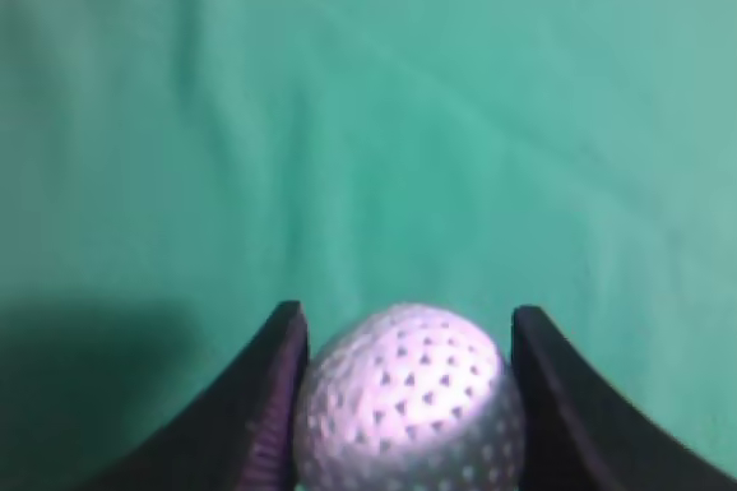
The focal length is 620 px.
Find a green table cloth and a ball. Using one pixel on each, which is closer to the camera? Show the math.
Green table cloth: pixel (480, 101), depth ≈ 25.6 cm
Ball: pixel (409, 411), depth ≈ 9.3 cm
Compare the depths: 9.3 < 25.6
Closer to the camera: ball
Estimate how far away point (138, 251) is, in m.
0.265
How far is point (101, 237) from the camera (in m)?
0.267
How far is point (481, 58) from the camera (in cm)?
25.6
